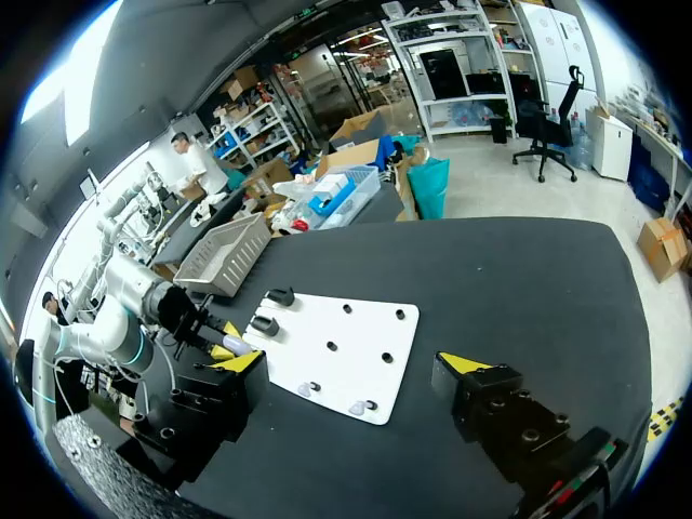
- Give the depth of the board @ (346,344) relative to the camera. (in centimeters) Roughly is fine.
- Maybe 30 cm.
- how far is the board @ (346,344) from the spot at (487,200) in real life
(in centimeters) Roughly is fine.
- About 168 cm.
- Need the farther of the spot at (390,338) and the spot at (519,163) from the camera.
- The spot at (519,163) is further away.
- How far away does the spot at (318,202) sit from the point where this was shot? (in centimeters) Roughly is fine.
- It's 83 cm away.
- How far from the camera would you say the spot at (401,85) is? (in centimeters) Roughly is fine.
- I'd say 310 cm.
